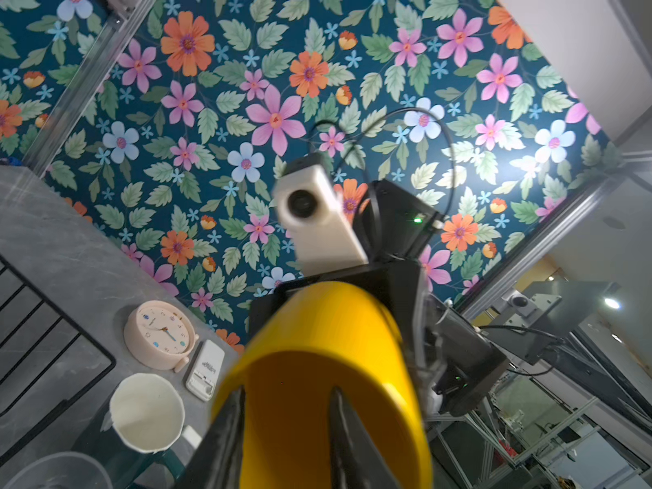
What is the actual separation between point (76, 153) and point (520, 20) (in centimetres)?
104.8

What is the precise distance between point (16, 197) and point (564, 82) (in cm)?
116.2

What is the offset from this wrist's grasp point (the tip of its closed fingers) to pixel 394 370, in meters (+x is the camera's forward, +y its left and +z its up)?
(0.014, -0.039, 0.008)

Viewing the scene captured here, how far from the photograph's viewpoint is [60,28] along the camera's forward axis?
456mm

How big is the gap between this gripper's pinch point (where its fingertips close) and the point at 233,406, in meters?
0.020

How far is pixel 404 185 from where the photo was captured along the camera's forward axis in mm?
696

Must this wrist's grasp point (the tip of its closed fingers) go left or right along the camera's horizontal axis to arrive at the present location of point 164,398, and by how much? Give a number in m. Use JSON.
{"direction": "left", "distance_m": 0.181}

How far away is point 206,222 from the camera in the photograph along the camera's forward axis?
25.95 inches

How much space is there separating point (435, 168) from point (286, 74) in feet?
1.330

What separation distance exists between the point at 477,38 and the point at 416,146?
9.27 inches

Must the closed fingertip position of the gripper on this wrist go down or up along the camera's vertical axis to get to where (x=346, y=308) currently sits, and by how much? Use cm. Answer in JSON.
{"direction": "up", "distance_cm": 2.5}

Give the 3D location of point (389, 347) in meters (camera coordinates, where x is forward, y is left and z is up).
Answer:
(0.121, -0.026, -0.041)

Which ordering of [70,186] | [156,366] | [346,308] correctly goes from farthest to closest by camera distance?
[70,186], [156,366], [346,308]

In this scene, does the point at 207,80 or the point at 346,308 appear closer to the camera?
the point at 346,308

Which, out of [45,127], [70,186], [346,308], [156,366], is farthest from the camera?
[70,186]

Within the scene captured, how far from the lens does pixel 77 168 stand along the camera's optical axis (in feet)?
1.946

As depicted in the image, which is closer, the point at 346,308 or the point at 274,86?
the point at 346,308

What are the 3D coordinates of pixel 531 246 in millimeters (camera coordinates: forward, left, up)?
(739, -488, -5)

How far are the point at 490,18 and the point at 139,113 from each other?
79.9 cm

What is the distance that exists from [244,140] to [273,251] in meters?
0.262

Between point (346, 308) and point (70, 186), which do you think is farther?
point (70, 186)

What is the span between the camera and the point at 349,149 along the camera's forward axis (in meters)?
0.661

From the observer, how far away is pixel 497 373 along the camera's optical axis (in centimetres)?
26.5

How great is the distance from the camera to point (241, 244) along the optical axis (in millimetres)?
681

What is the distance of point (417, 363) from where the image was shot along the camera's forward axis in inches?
5.22

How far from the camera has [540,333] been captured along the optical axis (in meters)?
0.644

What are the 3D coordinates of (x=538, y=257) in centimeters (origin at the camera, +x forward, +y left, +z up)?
(74.4, -50.6, -3.1)
